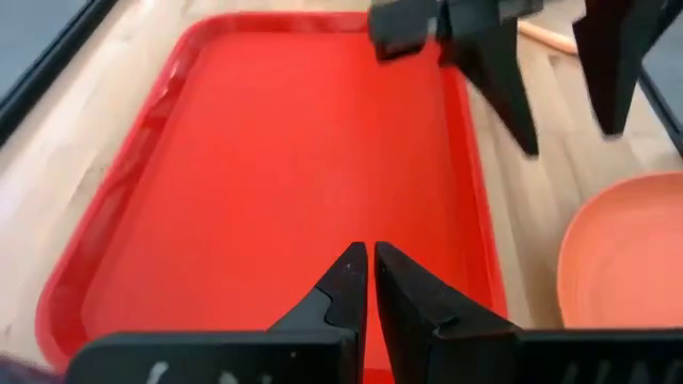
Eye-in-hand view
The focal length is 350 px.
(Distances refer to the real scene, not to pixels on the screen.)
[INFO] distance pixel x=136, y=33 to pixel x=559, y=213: 0.58 m
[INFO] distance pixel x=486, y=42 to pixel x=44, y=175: 0.43 m
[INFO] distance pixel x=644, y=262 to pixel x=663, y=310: 0.04 m
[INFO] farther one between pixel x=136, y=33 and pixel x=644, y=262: pixel x=136, y=33
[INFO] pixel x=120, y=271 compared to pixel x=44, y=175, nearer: pixel x=120, y=271
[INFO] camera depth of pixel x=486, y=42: 0.17 m
